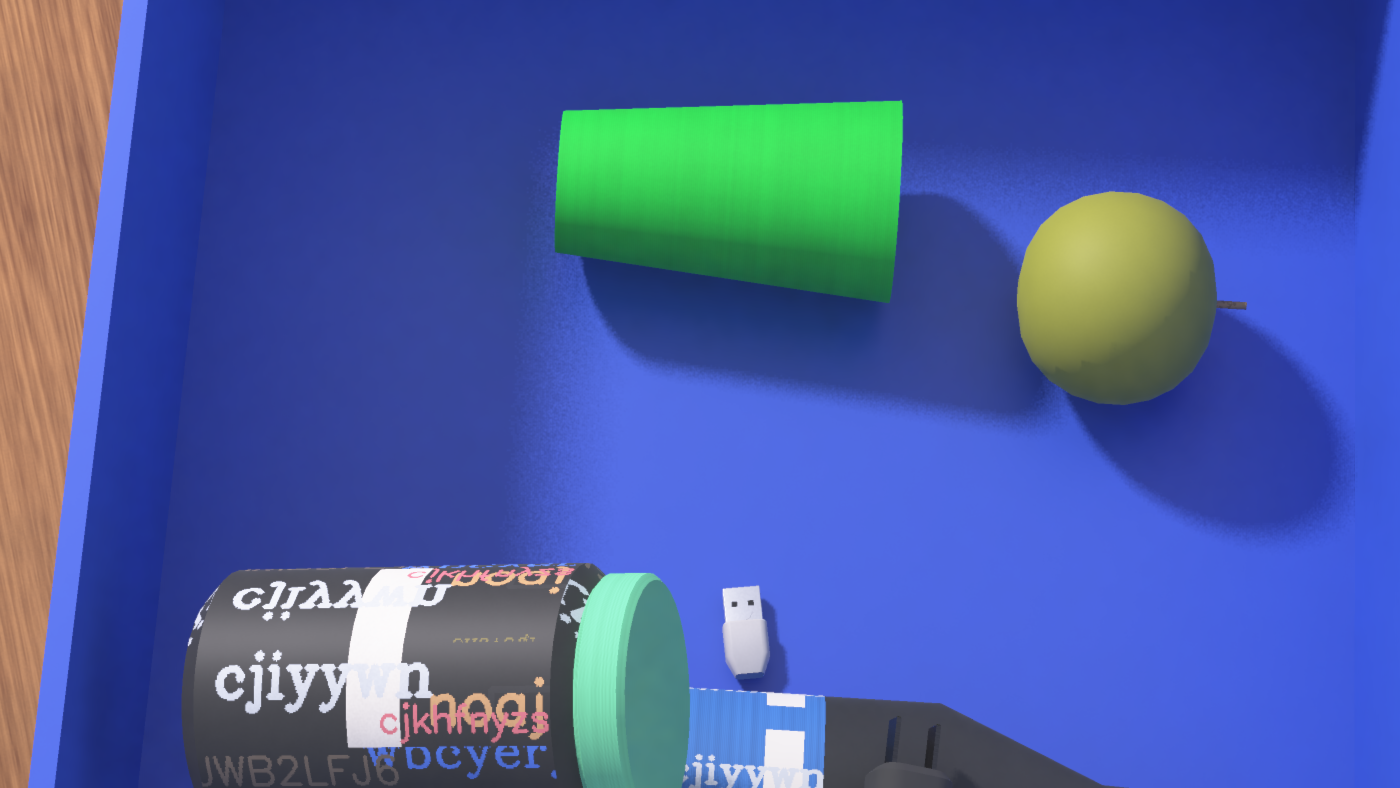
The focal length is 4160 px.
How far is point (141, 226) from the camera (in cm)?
125.0
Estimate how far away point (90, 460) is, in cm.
118.1
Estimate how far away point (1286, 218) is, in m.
1.40
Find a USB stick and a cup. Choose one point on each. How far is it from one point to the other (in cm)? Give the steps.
USB stick: at (745, 632), depth ≈ 133.1 cm
Cup: at (738, 192), depth ≈ 133.3 cm
Difference across the image ≈ 14.1 cm
Depth difference = 133.3 − 133.1 = 0.2 cm
Total distance = √(difference across the image² + depth difference²) = √(14.1² + 0.2²) = 14.1 cm
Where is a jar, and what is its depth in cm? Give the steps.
Pixel: (437, 679)
Edges: (183, 675), (688, 675)
Size in the image = 688 − 183 = 505 px
Real size ≈ 14.5 cm
Depth = focal length × real size / size in the image = 4160 × 14.5 / 505 = 119.4 cm
